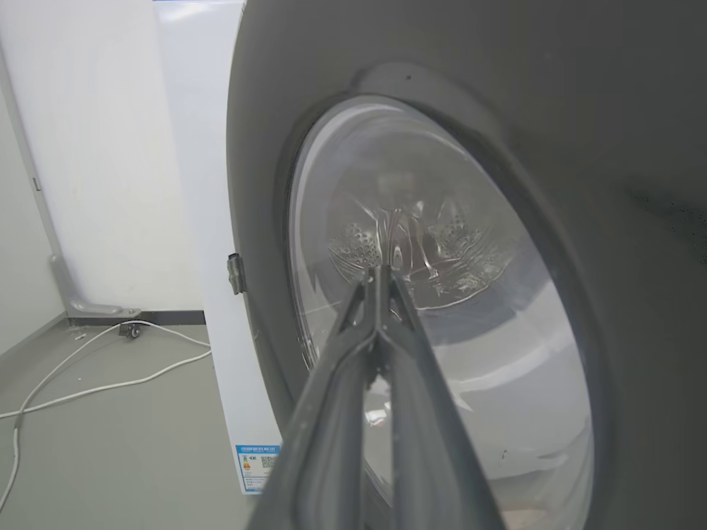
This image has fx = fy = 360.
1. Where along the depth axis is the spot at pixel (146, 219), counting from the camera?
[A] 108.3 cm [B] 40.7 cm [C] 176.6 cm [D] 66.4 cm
A
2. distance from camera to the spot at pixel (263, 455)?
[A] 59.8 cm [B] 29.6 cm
A
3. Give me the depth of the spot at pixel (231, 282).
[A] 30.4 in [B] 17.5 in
B
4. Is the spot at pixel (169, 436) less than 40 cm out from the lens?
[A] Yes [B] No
B
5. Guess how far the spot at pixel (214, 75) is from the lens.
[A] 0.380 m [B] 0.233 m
A
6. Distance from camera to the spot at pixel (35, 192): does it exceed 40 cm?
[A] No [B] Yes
B
